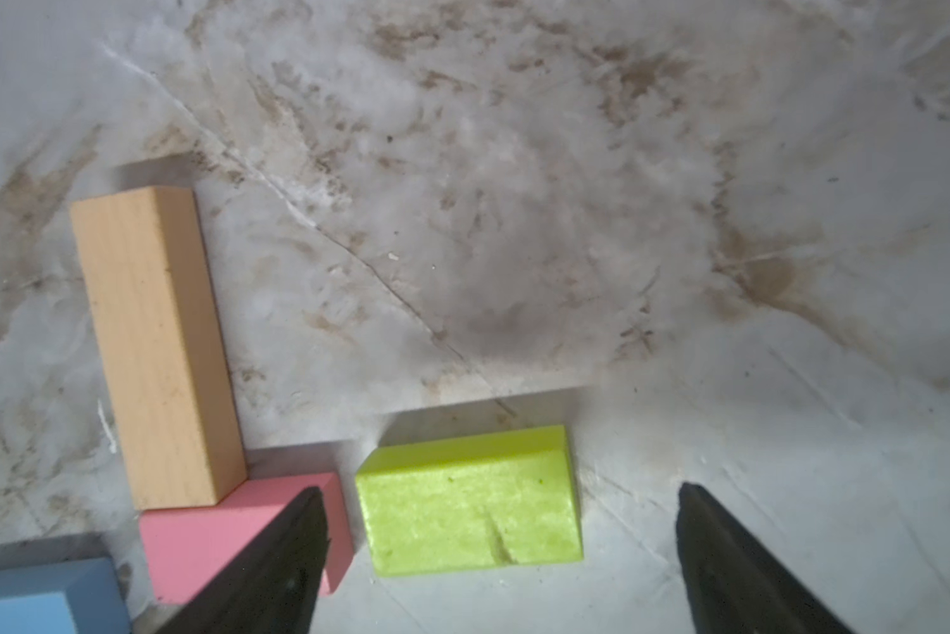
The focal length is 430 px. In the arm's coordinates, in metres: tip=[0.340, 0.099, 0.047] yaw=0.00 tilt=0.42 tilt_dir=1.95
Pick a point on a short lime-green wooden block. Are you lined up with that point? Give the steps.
Short lime-green wooden block: at (472, 504)
Spot straight below the gripper: (517, 467)
Error right in the image ≈ -0.012 m
Error up in the image ≈ -0.011 m
Image right, in the arm's axes = (cos(yaw), sin(yaw)) = (cos(0.00), sin(0.00)) = (1.000, 0.000)
Image up, in the arm's axes = (-sin(yaw), cos(yaw)) = (0.000, 1.000)
Move = error right × image right + error up × image up = -0.012 × (1.000, 0.000) + (-0.011) × (0.000, 1.000) = (-0.012, -0.011) m
Target = tip + move = (0.340, 0.099) + (-0.012, -0.011) = (0.328, 0.088) m
Distance to move = √((-0.012)² + (-0.011)²) = 0.016 m
Lined up (within 0.02 m)? 0.016 < 0.02, so yes
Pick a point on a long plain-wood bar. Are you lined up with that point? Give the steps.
Long plain-wood bar: at (154, 342)
Spot straight below the gripper: (517, 467)
Error right in the image ≈ -0.106 m
Error up in the image ≈ 0.027 m
Image right, in the arm's axes = (cos(yaw), sin(yaw)) = (cos(0.00), sin(0.00)) = (1.000, 0.000)
Image up, in the arm's axes = (-sin(yaw), cos(yaw)) = (0.000, 1.000)
Move = error right × image right + error up × image up = -0.106 × (1.000, 0.000) + 0.027 × (0.000, 1.000) = (-0.106, 0.027) m
Target = tip + move = (0.340, 0.099) + (-0.106, 0.027) = (0.234, 0.126) m
Distance to move = √((-0.106)² + 0.027²) = 0.109 m
Lined up (within 0.02 m)? 0.109 ≥ 0.02, so no
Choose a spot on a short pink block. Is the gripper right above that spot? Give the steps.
Short pink block: at (221, 538)
Spot straight below the gripper: (517, 467)
Error right in the image ≈ -0.089 m
Error up in the image ≈ -0.028 m
Image right, in the arm's axes = (cos(yaw), sin(yaw)) = (cos(0.00), sin(0.00)) = (1.000, 0.000)
Image up, in the arm's axes = (-sin(yaw), cos(yaw)) = (0.000, 1.000)
Move = error right × image right + error up × image up = -0.089 × (1.000, 0.000) + (-0.028) × (0.000, 1.000) = (-0.089, -0.028) m
Target = tip + move = (0.340, 0.099) + (-0.089, -0.028) = (0.251, 0.071) m
Distance to move = √((-0.089)² + (-0.028)²) = 0.093 m
Lined up (within 0.02 m)? 0.093 ≥ 0.02, so no
